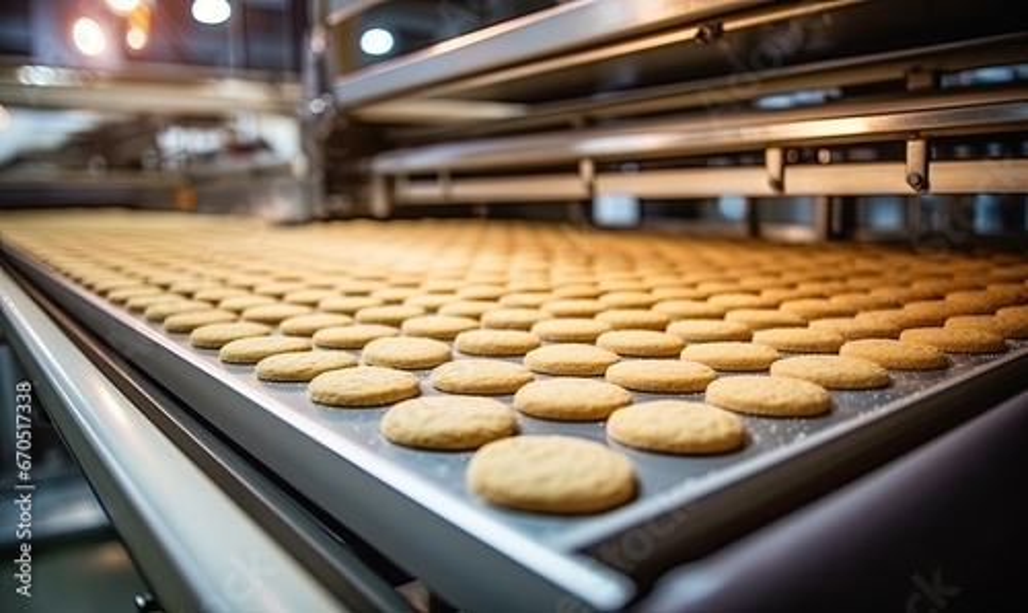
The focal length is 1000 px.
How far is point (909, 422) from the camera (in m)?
0.47
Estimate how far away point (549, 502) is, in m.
0.37
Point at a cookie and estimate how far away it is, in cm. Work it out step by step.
Position in the image: (552, 476)
Edges: (467, 470), (634, 480)
Size in the image = sqrt((634 - 467)^2 + (480 - 470)^2) = 167 px
Actual size ≈ 6.4 cm
Distance = focal length * actual size / size in the image = 1000 * 6.4 / 167 = 38.3 cm
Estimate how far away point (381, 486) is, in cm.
39.5
